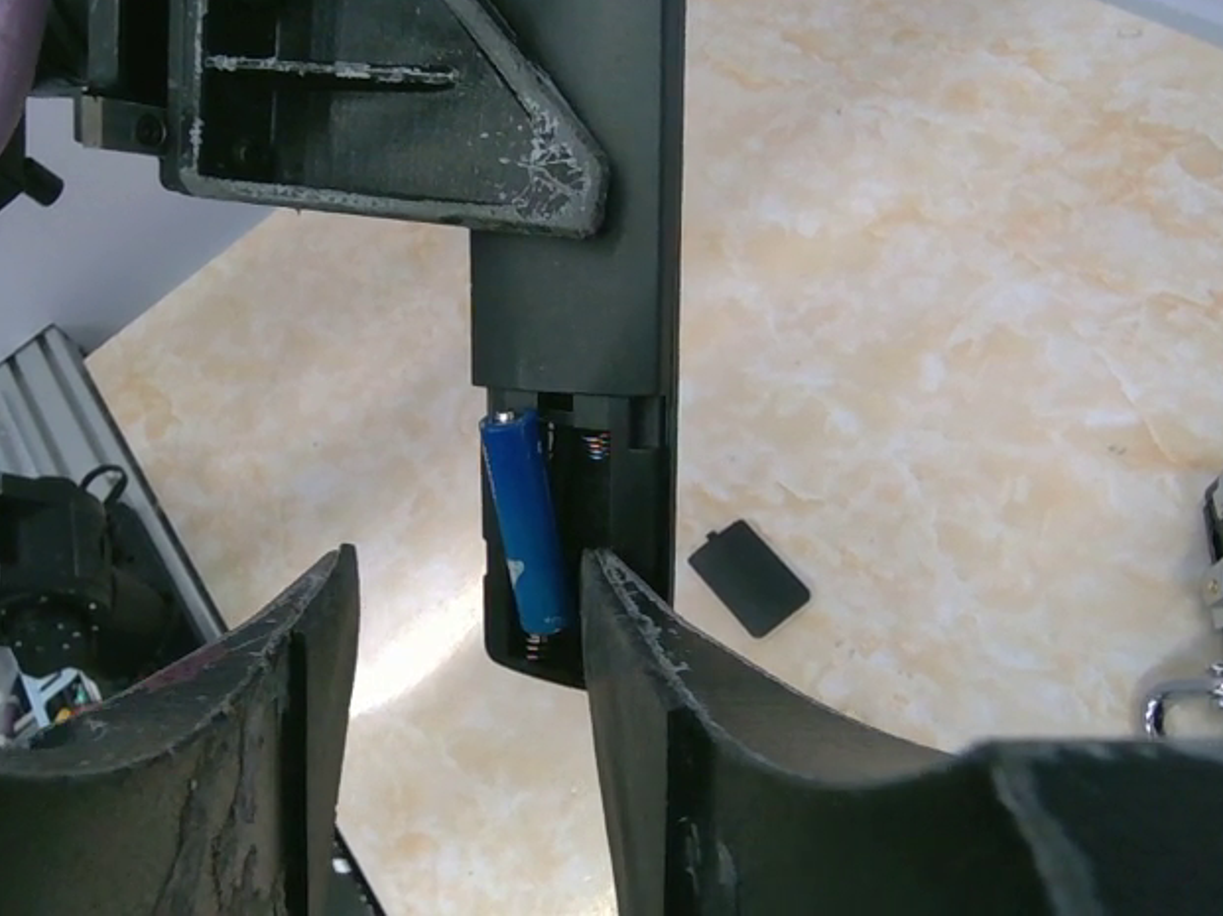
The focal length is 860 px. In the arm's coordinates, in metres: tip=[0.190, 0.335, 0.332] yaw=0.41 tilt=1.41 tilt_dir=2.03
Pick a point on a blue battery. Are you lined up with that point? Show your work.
Blue battery: pixel (513, 432)
Where the gripper would land if it went straight down: (490, 593)
Offset right in the image ~ 0.011 m
Offset up in the image ~ 0.018 m
Image right, in the arm's axes = (cos(yaw), sin(yaw)) = (cos(0.41), sin(0.41)) = (0.917, 0.399)
Image up, in the arm's axes = (-sin(yaw), cos(yaw)) = (-0.399, 0.917)
Move = offset right * image right + offset up * image up = 0.011 * (0.917, 0.399) + 0.018 * (-0.399, 0.917) = (0.003, 0.021) m
Target = tip + move = (0.190, 0.335) + (0.003, 0.021) = (0.193, 0.356) m
Distance to move = sqrt(0.003**2 + 0.021**2) = 0.021 m
Lined up (within 0.02 m)? 0.021 >= 0.02, so no
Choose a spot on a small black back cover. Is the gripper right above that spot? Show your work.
Small black back cover: pixel (739, 566)
Where the gripper would land if it went straight down: (490, 593)
Offset right in the image ~ 0.057 m
Offset up in the image ~ 0.120 m
Image right, in the arm's axes = (cos(yaw), sin(yaw)) = (cos(0.41), sin(0.41)) = (0.917, 0.399)
Image up, in the arm's axes = (-sin(yaw), cos(yaw)) = (-0.399, 0.917)
Move = offset right * image right + offset up * image up = 0.057 * (0.917, 0.399) + 0.120 * (-0.399, 0.917) = (0.004, 0.133) m
Target = tip + move = (0.190, 0.335) + (0.004, 0.133) = (0.194, 0.468) m
Distance to move = sqrt(0.004**2 + 0.133**2) = 0.133 m
Lined up (within 0.02 m)? 0.133 >= 0.02, so no
